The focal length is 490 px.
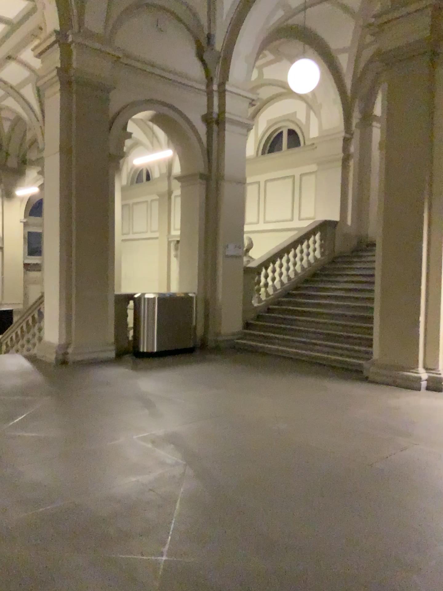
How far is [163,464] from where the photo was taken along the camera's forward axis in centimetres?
349

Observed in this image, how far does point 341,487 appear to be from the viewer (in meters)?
3.18

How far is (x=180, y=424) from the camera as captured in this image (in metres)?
4.37

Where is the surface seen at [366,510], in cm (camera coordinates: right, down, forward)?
(85, 129, 288)

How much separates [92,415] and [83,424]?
10.5 inches

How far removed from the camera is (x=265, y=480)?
3.26 meters

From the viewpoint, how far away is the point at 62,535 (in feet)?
8.31

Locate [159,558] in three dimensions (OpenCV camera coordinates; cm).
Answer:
(-29, 129, 236)

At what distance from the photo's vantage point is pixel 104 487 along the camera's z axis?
122 inches

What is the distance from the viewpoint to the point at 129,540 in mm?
2512

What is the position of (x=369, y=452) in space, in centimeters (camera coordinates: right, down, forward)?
(114, 126, 379)

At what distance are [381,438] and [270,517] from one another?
1705 millimetres

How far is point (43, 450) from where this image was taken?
3.71 meters

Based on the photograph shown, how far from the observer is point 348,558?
2.40 meters
